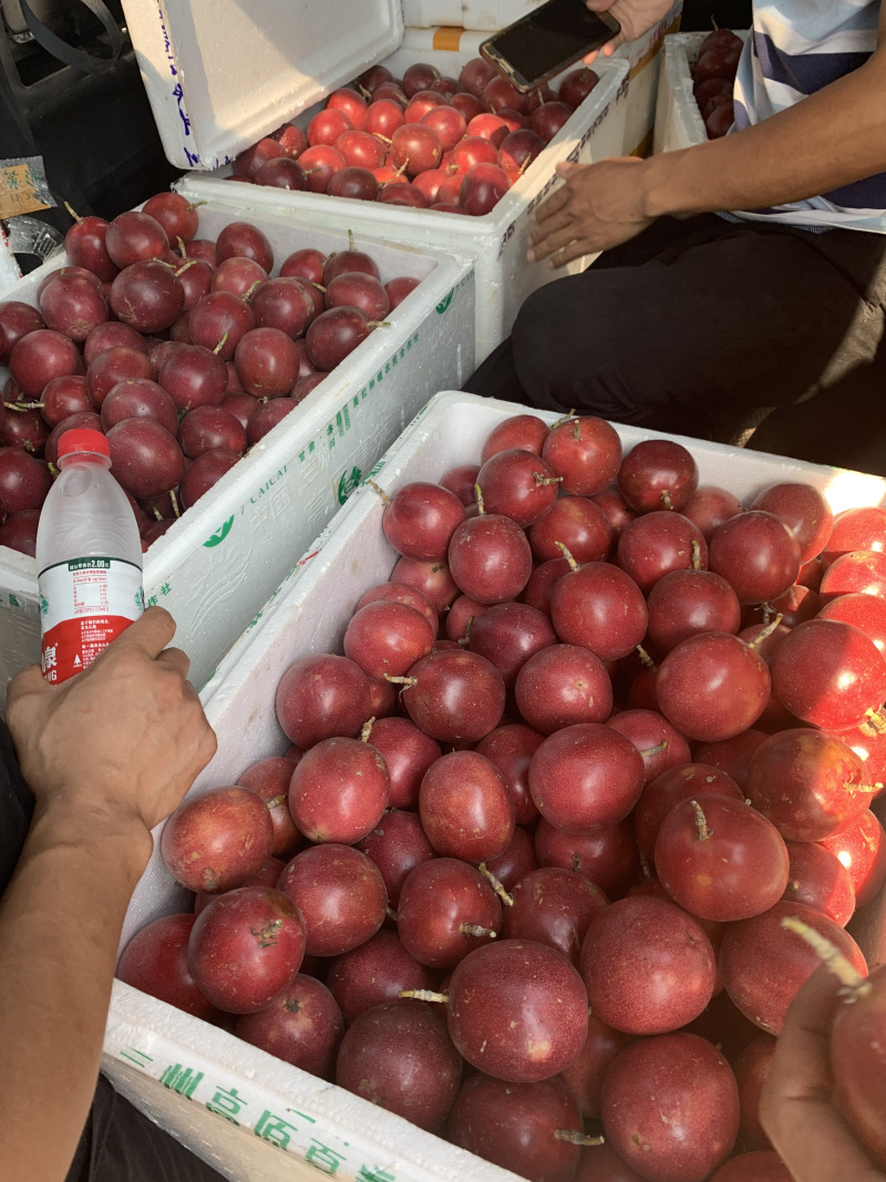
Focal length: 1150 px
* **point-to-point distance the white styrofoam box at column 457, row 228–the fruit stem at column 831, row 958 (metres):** 0.94
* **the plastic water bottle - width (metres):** 0.06
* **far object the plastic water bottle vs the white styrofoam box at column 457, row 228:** white styrofoam box
